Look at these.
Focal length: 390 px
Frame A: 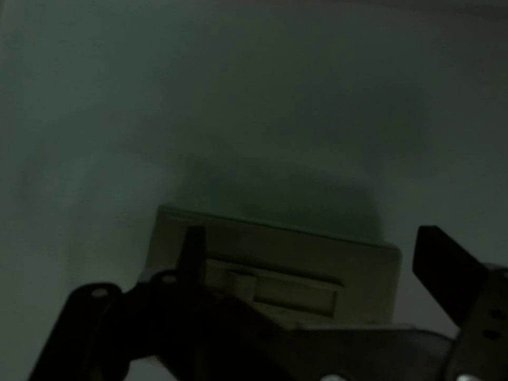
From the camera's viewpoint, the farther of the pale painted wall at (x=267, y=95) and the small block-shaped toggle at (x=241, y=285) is the pale painted wall.
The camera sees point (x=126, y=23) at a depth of 22.5 cm.
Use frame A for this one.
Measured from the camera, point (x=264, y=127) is 21.6 cm away.
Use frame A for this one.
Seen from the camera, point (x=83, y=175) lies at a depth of 22.1 cm.
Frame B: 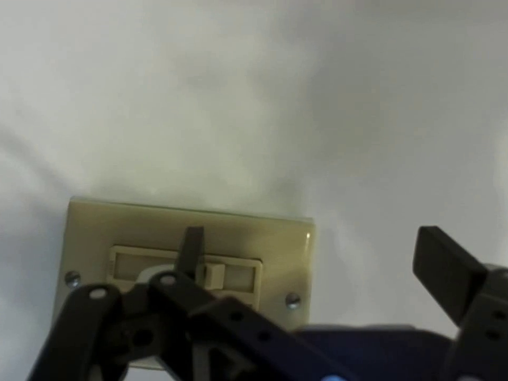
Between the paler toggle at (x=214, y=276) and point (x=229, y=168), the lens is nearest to the paler toggle at (x=214, y=276).
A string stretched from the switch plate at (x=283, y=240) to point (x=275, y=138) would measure 6.4 cm.
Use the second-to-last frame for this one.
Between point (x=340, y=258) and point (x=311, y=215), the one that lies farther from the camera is point (x=311, y=215).
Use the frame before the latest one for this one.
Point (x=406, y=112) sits 21.2 cm from the camera.
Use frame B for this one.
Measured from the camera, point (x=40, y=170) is 20.7 cm away.
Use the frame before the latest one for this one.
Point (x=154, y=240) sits 18.5 cm from the camera.
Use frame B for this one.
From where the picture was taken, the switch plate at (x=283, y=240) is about 17.7 cm away.
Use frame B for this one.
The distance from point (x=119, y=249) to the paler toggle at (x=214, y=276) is 4.4 cm.
